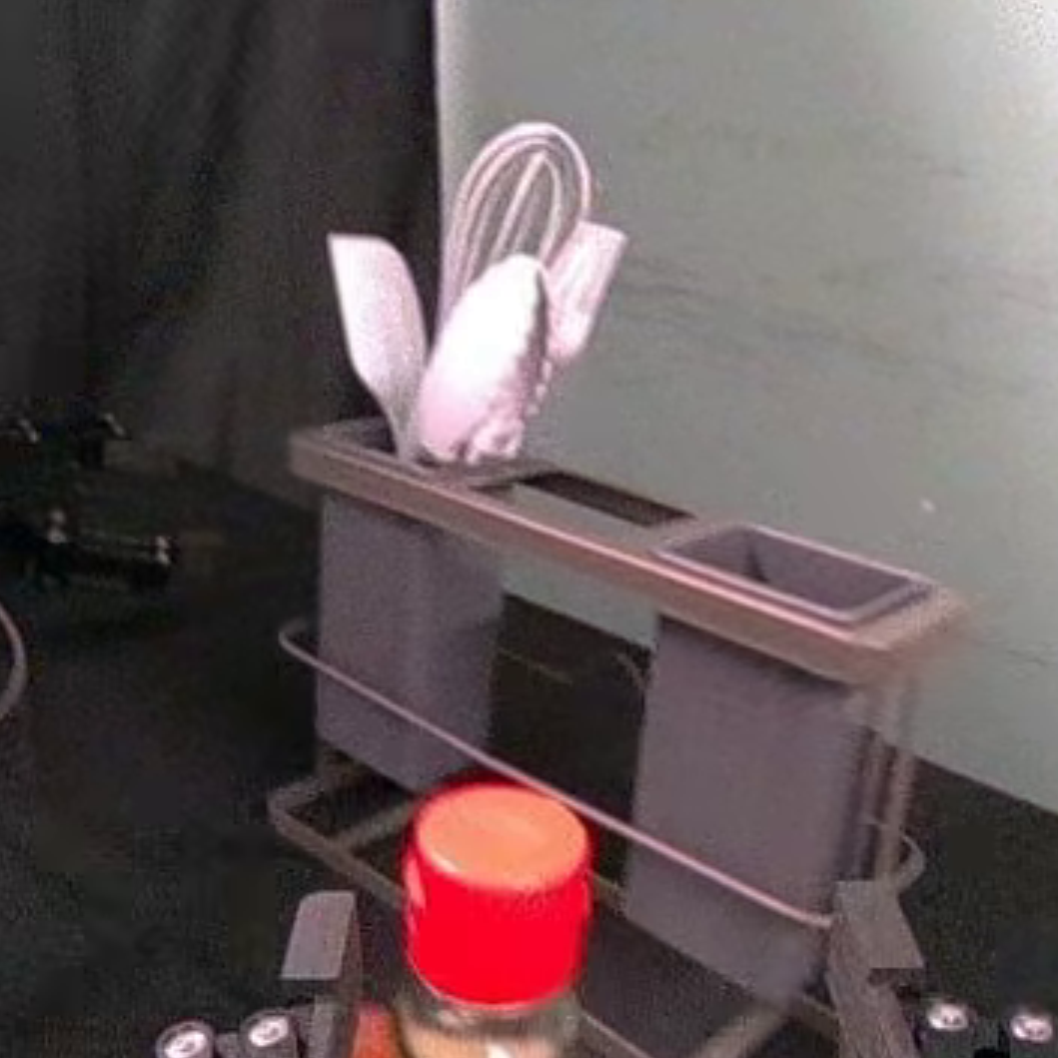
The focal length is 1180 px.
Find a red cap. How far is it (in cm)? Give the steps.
Location: (499, 891)
Endpoints: (492, 783), (504, 1004)
Size in the image = √((504 − 492)² + (1004 − 783)²) = 221 px
Real size ≈ 3.6 cm
Distance from the camera = focal length × real size ÷ size in the image = 1180 × 3.6 ÷ 221 = 19.2 cm
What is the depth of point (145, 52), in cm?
92.2
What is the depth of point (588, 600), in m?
1.084
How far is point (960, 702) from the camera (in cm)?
86.5
